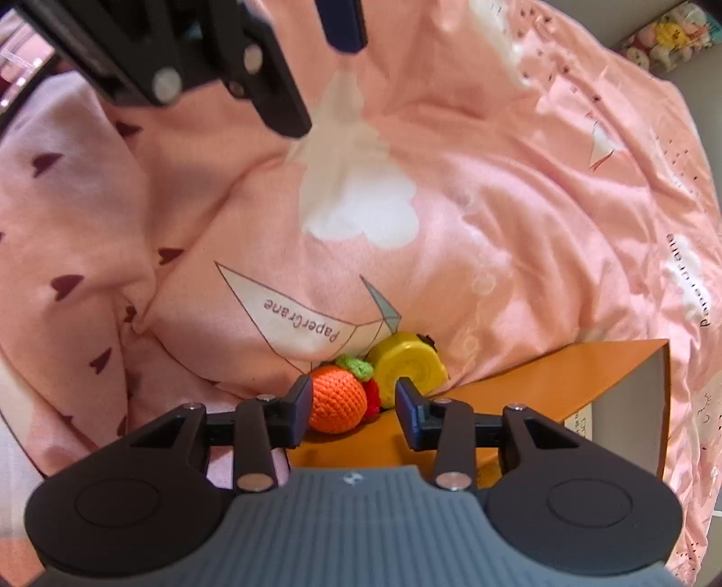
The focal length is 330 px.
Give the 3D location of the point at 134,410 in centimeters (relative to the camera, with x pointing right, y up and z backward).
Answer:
(-12.1, -5.8, -15.1)

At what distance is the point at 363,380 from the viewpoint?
202mm

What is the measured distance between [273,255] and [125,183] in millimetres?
86

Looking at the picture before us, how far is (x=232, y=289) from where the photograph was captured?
0.17 m

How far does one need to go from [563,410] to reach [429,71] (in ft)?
0.90

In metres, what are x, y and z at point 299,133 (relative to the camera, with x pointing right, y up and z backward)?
(-0.020, 0.061, -0.109)

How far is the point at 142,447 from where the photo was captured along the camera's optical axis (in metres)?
0.07

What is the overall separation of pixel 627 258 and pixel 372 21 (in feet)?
1.22

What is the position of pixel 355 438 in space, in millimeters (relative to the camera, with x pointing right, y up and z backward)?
(0, -76, -183)

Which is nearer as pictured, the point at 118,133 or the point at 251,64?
the point at 251,64

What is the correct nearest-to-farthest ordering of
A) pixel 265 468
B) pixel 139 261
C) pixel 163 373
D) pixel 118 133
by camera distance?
pixel 265 468
pixel 118 133
pixel 139 261
pixel 163 373

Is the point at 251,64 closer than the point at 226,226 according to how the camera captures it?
Yes

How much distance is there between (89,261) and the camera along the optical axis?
4.20 inches

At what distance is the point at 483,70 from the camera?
0.24 meters

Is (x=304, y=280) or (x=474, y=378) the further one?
(x=474, y=378)

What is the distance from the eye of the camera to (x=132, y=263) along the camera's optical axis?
13.1cm

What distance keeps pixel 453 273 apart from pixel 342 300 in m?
0.08

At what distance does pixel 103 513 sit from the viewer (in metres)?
0.04

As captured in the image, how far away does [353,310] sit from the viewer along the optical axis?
195 mm

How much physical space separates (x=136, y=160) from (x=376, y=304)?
6.06 inches

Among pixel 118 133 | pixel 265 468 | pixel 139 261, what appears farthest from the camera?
pixel 139 261

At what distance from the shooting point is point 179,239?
157 millimetres

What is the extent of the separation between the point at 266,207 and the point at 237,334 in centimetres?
7.1
